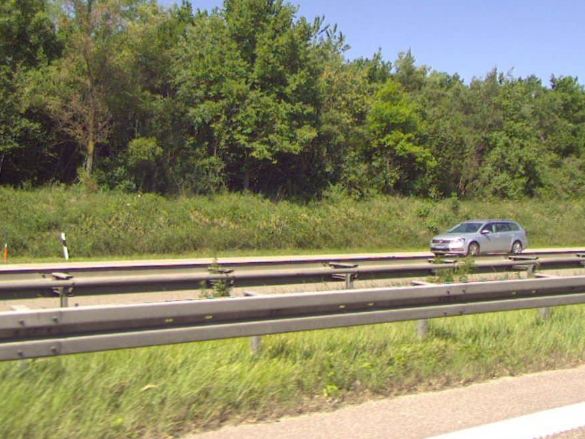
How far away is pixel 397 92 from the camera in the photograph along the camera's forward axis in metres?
46.8

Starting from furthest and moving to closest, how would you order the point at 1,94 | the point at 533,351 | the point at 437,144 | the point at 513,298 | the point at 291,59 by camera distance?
the point at 437,144
the point at 291,59
the point at 1,94
the point at 513,298
the point at 533,351

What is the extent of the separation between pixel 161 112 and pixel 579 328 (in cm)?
3141

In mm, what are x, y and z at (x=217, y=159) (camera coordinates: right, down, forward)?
(-4648, -3529, 40091)

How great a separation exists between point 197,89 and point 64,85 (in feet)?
27.5

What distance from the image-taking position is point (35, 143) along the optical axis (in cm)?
3377

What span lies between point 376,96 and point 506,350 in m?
37.3

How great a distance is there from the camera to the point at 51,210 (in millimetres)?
26880

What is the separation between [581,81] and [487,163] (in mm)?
26734

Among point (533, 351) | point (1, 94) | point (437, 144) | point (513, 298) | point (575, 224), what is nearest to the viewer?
point (533, 351)

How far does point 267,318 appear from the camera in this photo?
5236 millimetres

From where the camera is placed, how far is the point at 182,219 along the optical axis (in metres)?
30.5

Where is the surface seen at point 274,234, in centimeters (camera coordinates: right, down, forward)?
(-101, 70, 3301)

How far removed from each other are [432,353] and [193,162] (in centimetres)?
3118

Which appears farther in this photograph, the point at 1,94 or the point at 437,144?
the point at 437,144

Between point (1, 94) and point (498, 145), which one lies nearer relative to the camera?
point (1, 94)

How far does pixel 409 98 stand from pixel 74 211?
26205mm

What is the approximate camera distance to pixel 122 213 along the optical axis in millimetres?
29284

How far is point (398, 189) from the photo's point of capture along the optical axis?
4818 centimetres

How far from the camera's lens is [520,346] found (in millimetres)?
6675

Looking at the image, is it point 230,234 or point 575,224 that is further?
point 575,224

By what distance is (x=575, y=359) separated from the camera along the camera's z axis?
6.71 meters

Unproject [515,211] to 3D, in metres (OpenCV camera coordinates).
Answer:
(14.90, -0.56, 47.89)
